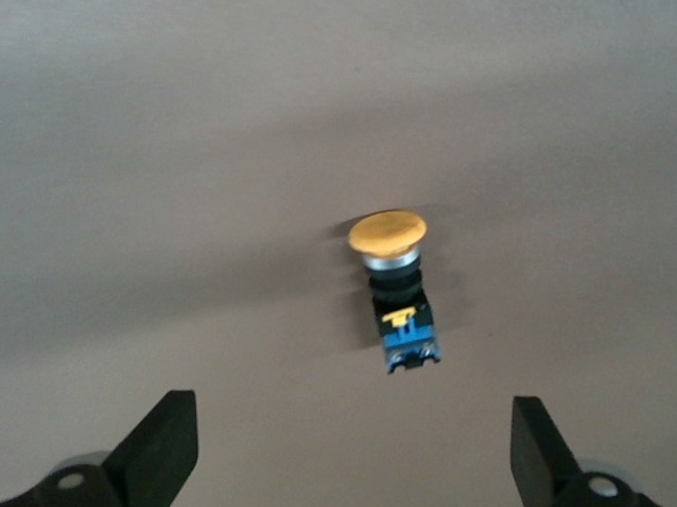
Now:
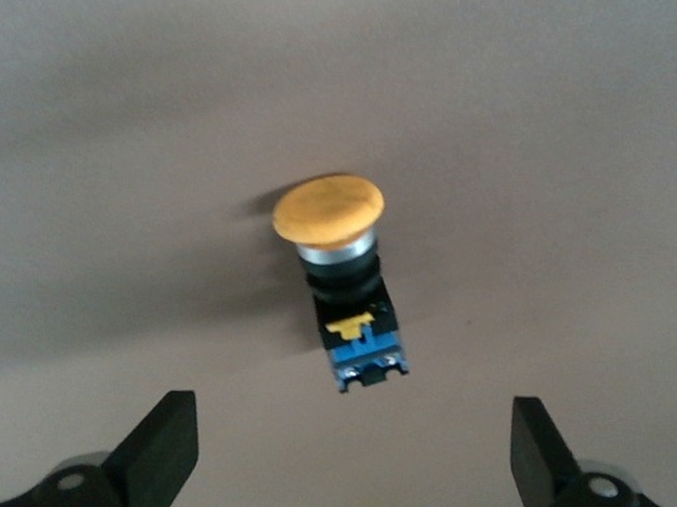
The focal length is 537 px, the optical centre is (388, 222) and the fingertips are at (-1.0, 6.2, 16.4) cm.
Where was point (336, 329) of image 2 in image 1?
[388, 318]
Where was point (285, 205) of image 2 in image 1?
[356, 228]
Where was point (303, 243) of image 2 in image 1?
[368, 253]
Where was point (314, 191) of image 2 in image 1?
[377, 220]
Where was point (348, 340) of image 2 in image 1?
[396, 327]
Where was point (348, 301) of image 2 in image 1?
[398, 300]
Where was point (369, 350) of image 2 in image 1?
[411, 339]
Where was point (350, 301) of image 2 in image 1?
[399, 300]
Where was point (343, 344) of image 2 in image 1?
[392, 332]
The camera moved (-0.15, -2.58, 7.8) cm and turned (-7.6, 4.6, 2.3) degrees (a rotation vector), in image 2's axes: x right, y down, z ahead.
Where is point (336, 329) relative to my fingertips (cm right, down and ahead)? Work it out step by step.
Match in image 1: (388, 318)
Lens distortion: small
With the camera's turn undone = (388, 318) rotated by (7.6, -4.6, -2.3) degrees = (347, 247)
Parallax in y = 247 - 329 = -82 px
Pixels from centre = 247 - 222 = 25 px
Depth = (focal length * move down - pixels from centre * move ahead) / parallax = (537 * (-2.58) - 25 * 7.8) / (-82) = (-1385.46 - 195) / (-82) = -1580.46 / (-82) = 19.3 cm
Right of the camera = (x - centre x) * depth / focal length = (336 - 388) * 19.3 / 537 = -1.9 cm
Down from the camera = (y - centre y) * depth / focal length = (329 - 222) * 19.3 / 537 = 3.8 cm
From the fingertips = (right, down, depth) - fingertips = (-1.9, 3.8, 19.3) - (-1.0, 6.2, 16.4) = (-0.9, -2.4, 2.9) cm
Would closing now pinch that exact spot? no
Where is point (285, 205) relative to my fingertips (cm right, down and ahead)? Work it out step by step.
Match in image 1: (356, 228)
Lens distortion: small
With the camera's turn undone = (356, 228) rotated by (7.6, -4.6, -2.3) degrees = (311, 158)
Parallax in y = 158 - 205 = -47 px
Pixels from centre = 158 - 222 = -64 px
Depth = (focal length * move down - pixels from centre * move ahead) / parallax = (537 * (-2.58) - (-64) * 7.8) / (-47) = (-1385.46 - (-499.2)) / (-47) = -886.26 / (-47) = 18.9 cm
Right of the camera = (x - centre x) * depth / focal length = (285 - 388) * 18.9 / 537 = -3.6 cm
Down from the camera = (y - centre y) * depth / focal length = (205 - 222) * 18.9 / 537 = -0.6 cm
From the fingertips = (right, down, depth) - fingertips = (-3.6, -0.6, 18.9) - (-1.0, 6.2, 16.4) = (-2.6, -6.8, 2.5) cm
Would closing now pinch that exact spot? no
